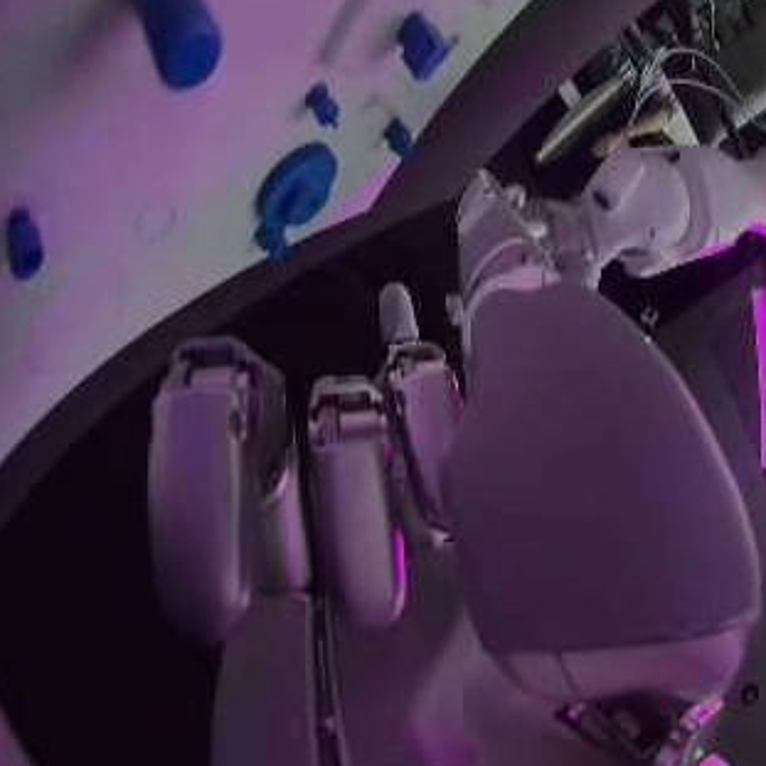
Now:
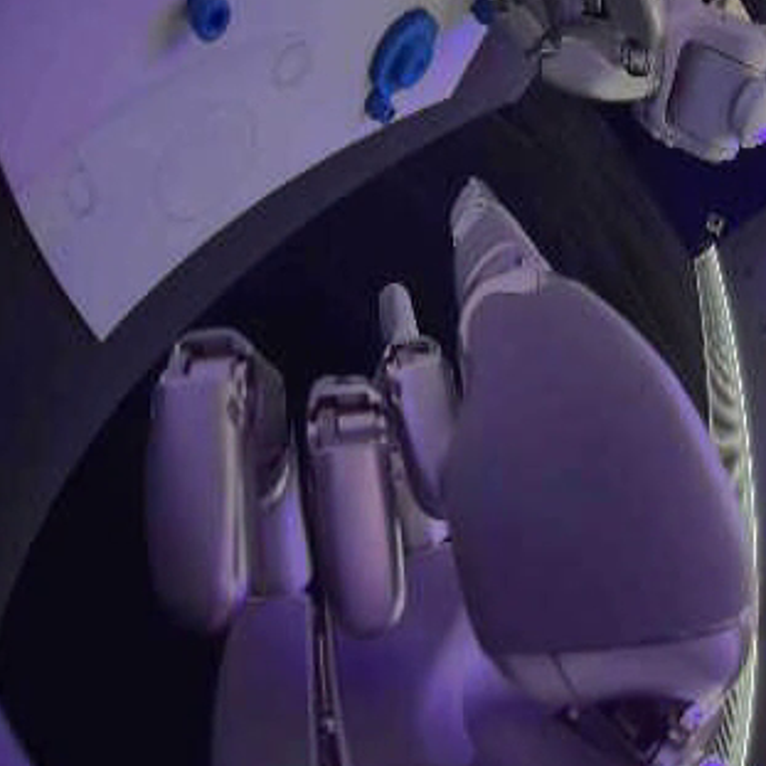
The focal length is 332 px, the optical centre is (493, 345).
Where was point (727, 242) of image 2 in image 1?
[661, 334]
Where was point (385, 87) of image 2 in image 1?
[274, 223]
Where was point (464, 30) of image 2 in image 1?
[372, 158]
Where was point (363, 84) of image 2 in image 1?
[250, 219]
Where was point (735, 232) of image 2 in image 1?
[667, 328]
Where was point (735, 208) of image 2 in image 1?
[668, 304]
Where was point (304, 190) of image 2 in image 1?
[197, 310]
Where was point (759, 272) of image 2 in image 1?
[690, 367]
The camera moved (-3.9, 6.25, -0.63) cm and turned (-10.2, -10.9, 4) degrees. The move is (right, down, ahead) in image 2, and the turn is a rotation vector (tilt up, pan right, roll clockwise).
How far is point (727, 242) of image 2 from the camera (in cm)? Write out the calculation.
Match in image 1: (661, 334)
Lens distortion: too large to triangulate
Depth: about 217.9 cm
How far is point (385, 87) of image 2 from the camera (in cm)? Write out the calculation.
Match in image 1: (274, 223)
Lens distortion: too large to triangulate
Depth: about 21.4 cm
